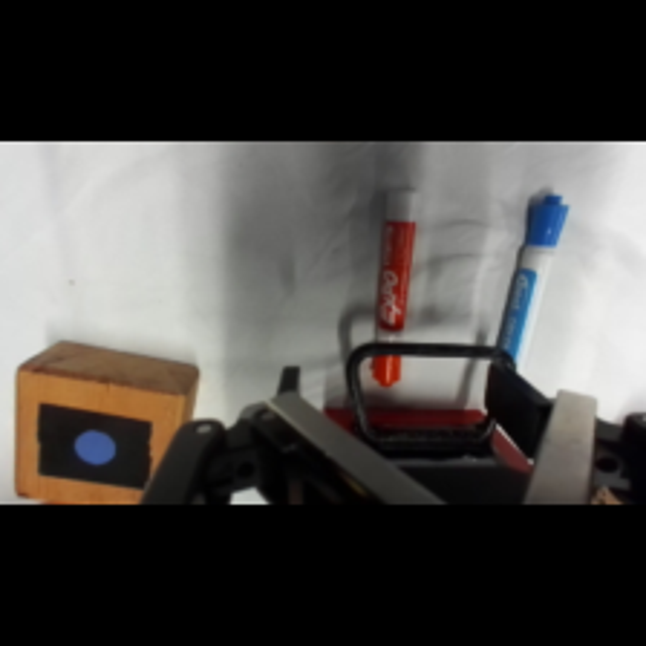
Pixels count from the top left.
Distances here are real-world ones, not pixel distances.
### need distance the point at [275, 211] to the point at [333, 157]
Measured point to point, the point at [275, 211] and the point at [333, 157] are 1.8 inches apart.

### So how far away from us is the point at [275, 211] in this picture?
Seen from the camera, the point at [275, 211] lies at a depth of 8.2 inches.

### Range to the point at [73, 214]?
The image puts the point at [73, 214] at a depth of 7.9 inches.

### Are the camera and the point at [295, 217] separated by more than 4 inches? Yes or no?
yes

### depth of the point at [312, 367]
The depth of the point at [312, 367] is 9.5 inches.

